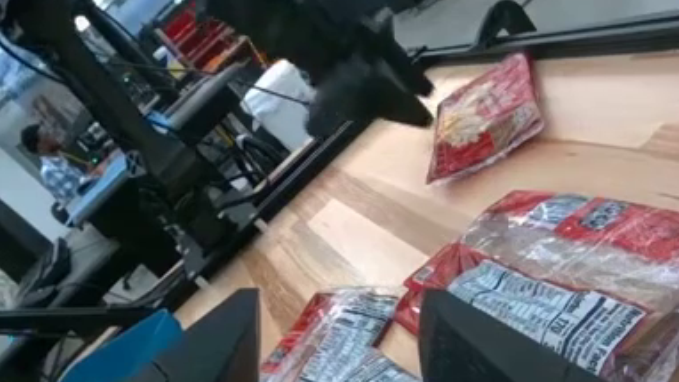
Q1. From the camera's viewpoint, is the point at x=521, y=292 closer in than the point at x=215, y=265? Yes or no?
A1. yes

Q2. Tell me the distance from the viewpoint to the point at x=224, y=281. Answer in a sentence.
A2. Its depth is about 75.8 cm.

Q3. From the viewpoint of this shot, is the point at x=343, y=281 under 94 cm away? Yes or no?
A3. yes

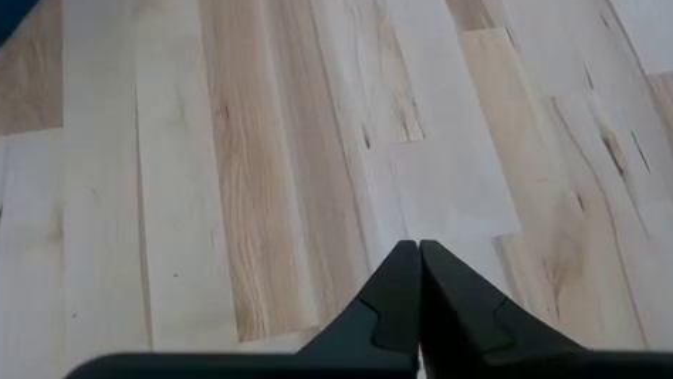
Q4. From the camera's viewpoint, is the point at x=297, y=250 closer in than the point at x=359, y=68? Yes or no?
A4. yes

Q5. Tell me the distance from the viewpoint to the point at x=17, y=274. Answer in a sentence.
A5. Its depth is about 27.7 cm.

Q6. From the viewpoint of this shot, is the point at x=16, y=356 under 44 cm away? Yes or no?
A6. yes

